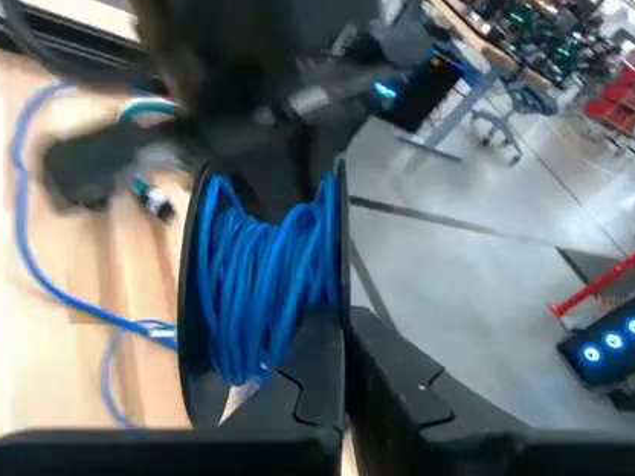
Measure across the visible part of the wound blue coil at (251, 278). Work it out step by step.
Actual span ≈ 3.1 cm
Edges: (196, 278), (338, 278)
Apparent span = 338 − 196 = 142 px
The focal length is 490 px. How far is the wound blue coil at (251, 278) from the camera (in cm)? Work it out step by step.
Distance = focal length × actual span ÷ apparent span = 490 × 3.1 ÷ 142 = 10.7 cm
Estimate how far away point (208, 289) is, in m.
0.109
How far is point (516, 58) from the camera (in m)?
2.972
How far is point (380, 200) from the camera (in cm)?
252.4
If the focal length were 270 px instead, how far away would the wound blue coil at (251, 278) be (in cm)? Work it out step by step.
Distance = focal length × actual span ÷ apparent span = 270 × 3.1 ÷ 142 = 5.9 cm
